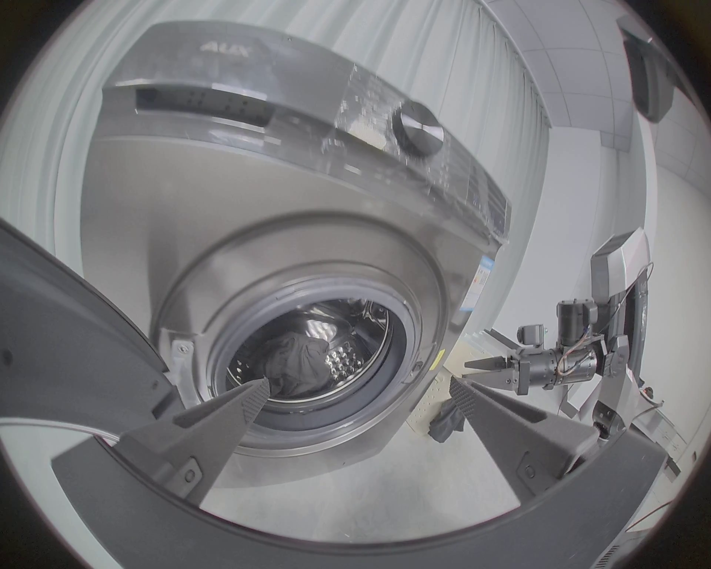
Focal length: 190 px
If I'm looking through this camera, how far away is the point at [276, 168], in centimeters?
About 12.8 cm from the camera.
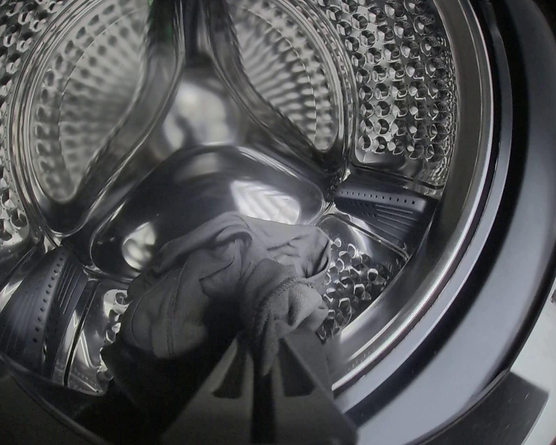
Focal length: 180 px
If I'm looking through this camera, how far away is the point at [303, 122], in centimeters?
About 25.4 cm from the camera.
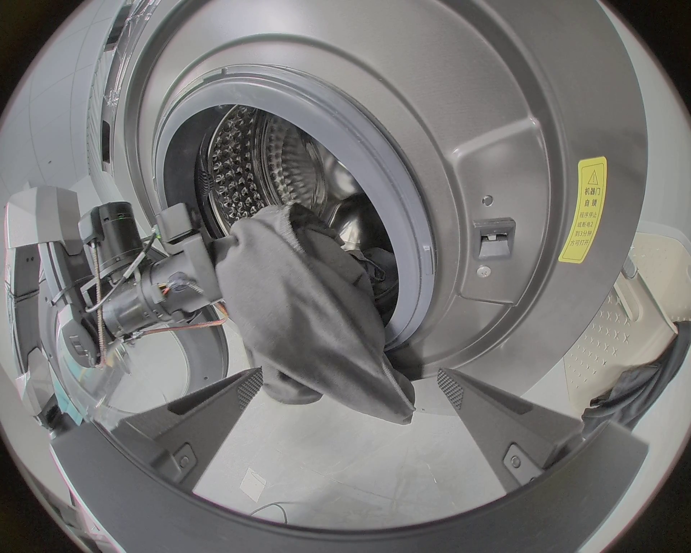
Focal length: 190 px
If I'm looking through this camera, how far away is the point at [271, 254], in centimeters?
About 11.7 cm from the camera.
